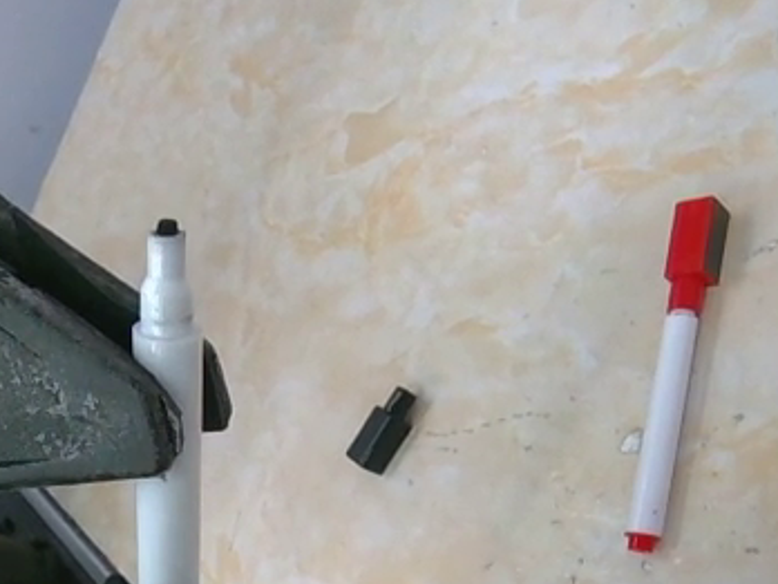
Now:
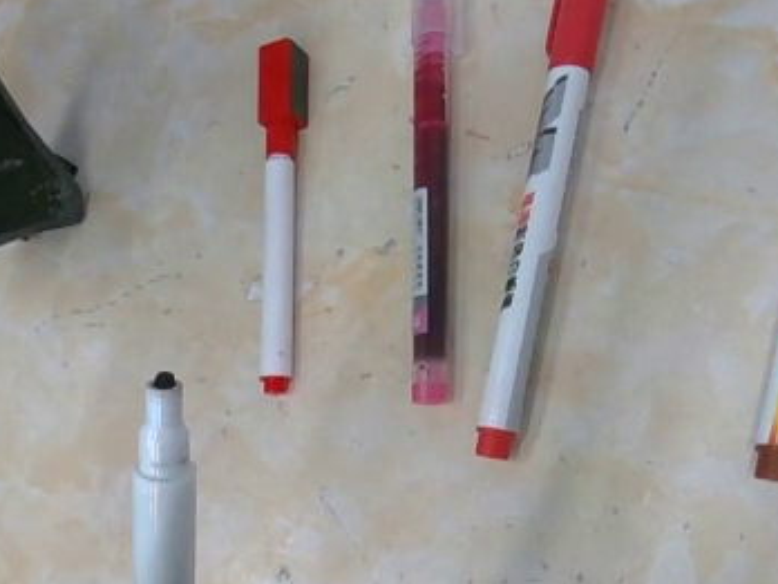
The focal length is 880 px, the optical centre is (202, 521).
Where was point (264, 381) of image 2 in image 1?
[630, 536]
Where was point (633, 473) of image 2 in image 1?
out of view
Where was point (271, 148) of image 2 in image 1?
[674, 303]
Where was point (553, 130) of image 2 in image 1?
out of view
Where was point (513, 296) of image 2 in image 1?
out of view
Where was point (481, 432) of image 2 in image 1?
out of view
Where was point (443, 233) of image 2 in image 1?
out of view
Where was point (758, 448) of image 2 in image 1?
out of view
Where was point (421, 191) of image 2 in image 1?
out of view
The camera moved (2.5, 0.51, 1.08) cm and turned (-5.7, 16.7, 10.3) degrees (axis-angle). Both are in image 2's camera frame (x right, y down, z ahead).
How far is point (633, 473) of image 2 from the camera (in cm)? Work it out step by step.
In image 1: out of view, so can't triangulate
Estimated depth ≈ 21.7 cm
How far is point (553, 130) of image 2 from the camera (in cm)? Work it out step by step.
In image 1: out of view, so can't triangulate
Estimated depth ≈ 22.0 cm
